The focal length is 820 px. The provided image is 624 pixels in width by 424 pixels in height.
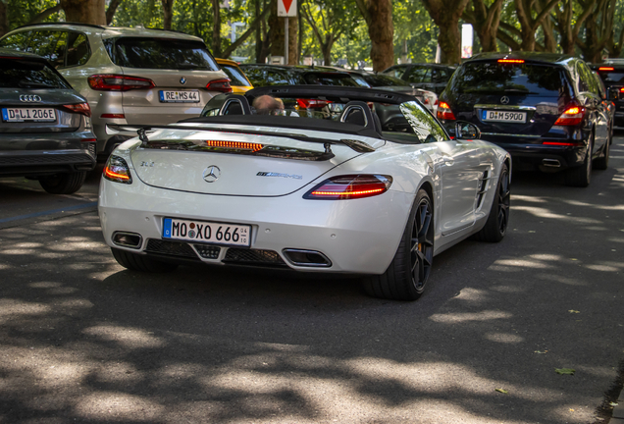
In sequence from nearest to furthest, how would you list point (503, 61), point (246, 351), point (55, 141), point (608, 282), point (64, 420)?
point (64, 420), point (246, 351), point (608, 282), point (55, 141), point (503, 61)

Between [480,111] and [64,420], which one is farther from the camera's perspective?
[480,111]

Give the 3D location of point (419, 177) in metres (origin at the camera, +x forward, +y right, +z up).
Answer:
(4.99, 0.66, 0.21)

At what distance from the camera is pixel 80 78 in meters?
9.63

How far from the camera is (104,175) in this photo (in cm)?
503

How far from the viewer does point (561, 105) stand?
10297mm

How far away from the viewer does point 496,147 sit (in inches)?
284

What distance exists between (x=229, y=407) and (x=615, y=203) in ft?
25.6

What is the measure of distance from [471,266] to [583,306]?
118 cm

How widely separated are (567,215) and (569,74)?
2.38 metres

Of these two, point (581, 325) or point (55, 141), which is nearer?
point (581, 325)

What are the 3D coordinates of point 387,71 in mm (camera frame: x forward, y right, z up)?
(23781, 2189, 4106)

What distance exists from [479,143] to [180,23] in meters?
40.8

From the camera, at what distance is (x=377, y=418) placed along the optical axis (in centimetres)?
329

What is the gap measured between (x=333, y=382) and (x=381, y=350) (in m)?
0.55

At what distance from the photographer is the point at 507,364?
159 inches

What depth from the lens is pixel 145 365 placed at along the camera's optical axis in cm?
376

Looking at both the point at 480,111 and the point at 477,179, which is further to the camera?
the point at 480,111

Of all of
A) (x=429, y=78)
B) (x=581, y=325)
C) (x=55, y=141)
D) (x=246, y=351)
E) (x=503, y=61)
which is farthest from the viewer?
(x=429, y=78)

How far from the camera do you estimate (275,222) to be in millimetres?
4383

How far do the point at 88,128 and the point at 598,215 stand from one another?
5.60 m

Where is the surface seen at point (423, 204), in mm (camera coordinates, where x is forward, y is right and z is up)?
(5133, 701, 46)

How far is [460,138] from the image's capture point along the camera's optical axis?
21.4ft
